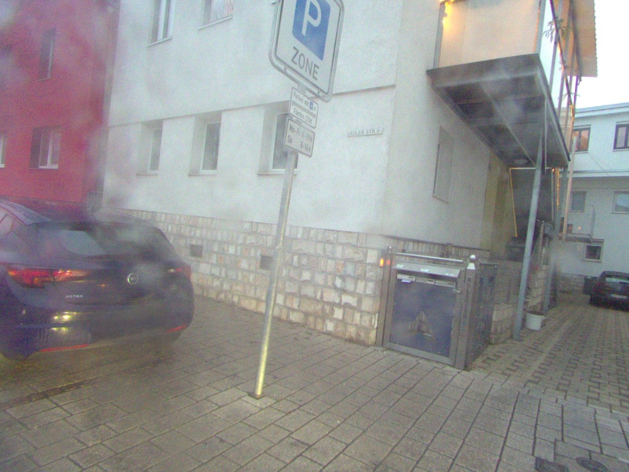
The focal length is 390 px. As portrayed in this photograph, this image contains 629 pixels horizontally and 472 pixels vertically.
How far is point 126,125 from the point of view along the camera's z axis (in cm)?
946

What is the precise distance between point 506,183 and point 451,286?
7.46 m

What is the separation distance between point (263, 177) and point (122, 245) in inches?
125

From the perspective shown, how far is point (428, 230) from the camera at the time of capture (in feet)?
21.4

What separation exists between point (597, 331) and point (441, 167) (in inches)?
236

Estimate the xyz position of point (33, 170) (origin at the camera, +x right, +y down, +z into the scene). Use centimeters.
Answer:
(-843, -190, 1204)

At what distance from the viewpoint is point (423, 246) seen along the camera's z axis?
20.8 feet

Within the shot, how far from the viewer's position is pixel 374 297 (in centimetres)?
522

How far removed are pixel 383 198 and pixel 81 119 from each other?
9.33 meters

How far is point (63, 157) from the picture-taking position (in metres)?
11.1

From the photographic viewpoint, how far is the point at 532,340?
694cm

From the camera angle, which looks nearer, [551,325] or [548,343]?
[548,343]

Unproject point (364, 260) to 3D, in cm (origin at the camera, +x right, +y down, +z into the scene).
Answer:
(70, 34, 535)

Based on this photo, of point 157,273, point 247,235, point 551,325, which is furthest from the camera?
point 551,325

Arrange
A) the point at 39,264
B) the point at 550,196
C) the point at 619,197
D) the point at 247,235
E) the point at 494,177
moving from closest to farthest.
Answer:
the point at 39,264 < the point at 247,235 < the point at 494,177 < the point at 550,196 < the point at 619,197

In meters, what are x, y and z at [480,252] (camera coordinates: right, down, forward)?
(4.04, 0.38, 9.26)

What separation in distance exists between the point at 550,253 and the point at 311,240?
905 centimetres

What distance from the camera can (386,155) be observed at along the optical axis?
5232 millimetres

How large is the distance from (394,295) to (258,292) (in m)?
2.40

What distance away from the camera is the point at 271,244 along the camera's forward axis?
21.1 ft

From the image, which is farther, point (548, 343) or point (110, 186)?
point (110, 186)

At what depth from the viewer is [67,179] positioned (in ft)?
35.9

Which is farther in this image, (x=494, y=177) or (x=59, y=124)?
(x=59, y=124)
